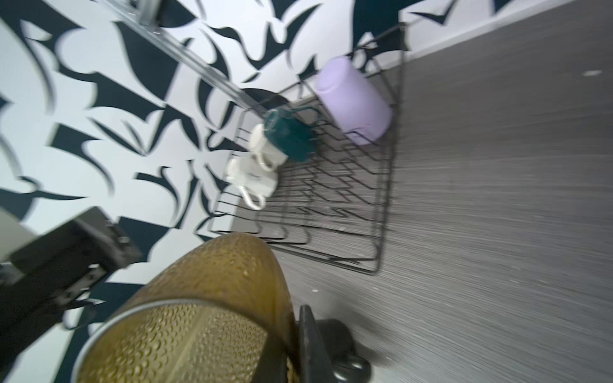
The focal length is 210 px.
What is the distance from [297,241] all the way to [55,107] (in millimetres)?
616

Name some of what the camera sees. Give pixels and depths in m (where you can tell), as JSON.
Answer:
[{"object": "cream mug", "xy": [266, 145]}, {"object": "white mug", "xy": [252, 179], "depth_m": 0.511}, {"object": "teal mug", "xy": [288, 139], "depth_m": 0.442}]

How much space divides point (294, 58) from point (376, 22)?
0.212 metres

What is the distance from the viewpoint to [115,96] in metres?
0.550

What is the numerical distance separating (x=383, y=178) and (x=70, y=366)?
82.1 centimetres

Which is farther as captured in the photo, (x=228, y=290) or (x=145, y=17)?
(x=145, y=17)

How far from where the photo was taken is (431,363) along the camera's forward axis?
0.861 feet

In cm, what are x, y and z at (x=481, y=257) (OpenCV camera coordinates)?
(22.6, 7.2, 25.9)

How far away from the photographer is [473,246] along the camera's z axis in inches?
10.53

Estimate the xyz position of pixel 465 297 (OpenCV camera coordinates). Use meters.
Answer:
(0.206, 0.118, 0.259)

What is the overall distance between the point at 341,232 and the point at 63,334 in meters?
0.684

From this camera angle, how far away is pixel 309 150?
0.470 meters

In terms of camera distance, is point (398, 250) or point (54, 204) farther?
point (54, 204)

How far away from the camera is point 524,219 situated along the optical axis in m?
0.244

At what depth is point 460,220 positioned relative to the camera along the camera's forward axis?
0.936ft

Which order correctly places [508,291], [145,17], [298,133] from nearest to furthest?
[508,291] < [298,133] < [145,17]

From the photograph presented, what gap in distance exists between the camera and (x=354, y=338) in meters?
0.334

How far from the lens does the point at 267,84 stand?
0.672 m
